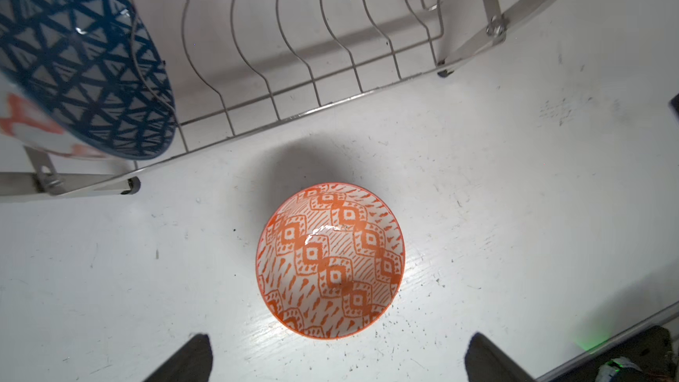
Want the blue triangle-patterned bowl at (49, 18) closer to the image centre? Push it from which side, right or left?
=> left
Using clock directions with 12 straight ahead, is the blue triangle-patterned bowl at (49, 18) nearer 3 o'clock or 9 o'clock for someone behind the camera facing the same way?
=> 9 o'clock
